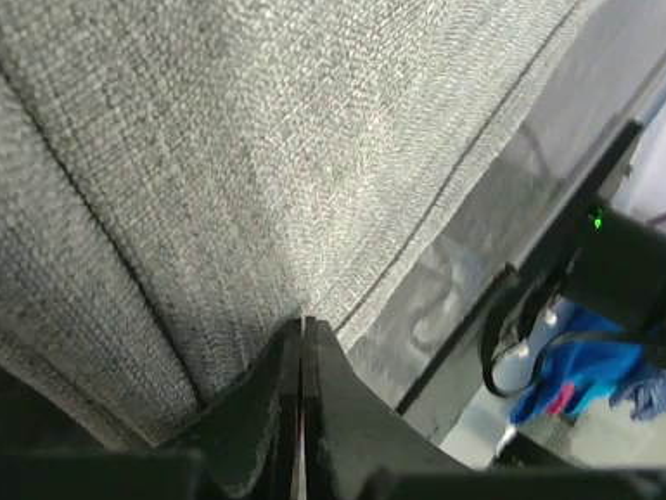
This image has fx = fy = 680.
How far off is the surface at (490, 218) from whoever took this picture? In centimetres, please.
Answer:
26.4
What's the camera's distance to the surface at (357, 184)? In centimetres, please.
Answer:
14.7
Give me the depth of the surface at (64, 177). In centimetres, please.
Answer:
7.9
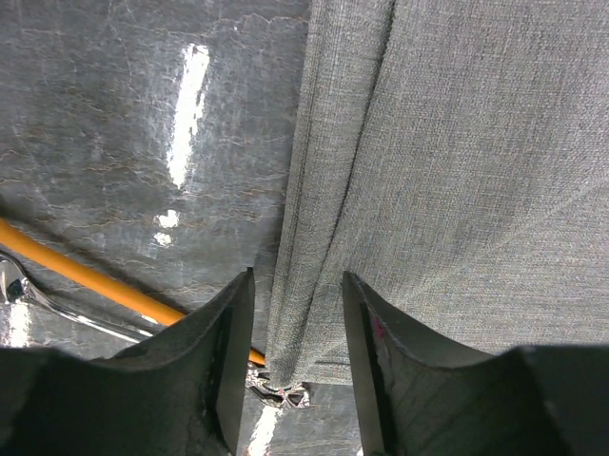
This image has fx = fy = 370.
How far off is the surface at (294, 354) from whoever took this picture? In centimetres, please.
Answer:
16.3
What's the camera's distance to the surface at (356, 163)? In centimetres, please.
Answer:
13.3
Give me the depth of the surface at (549, 188). In centimetres, please.
Answer:
13.4
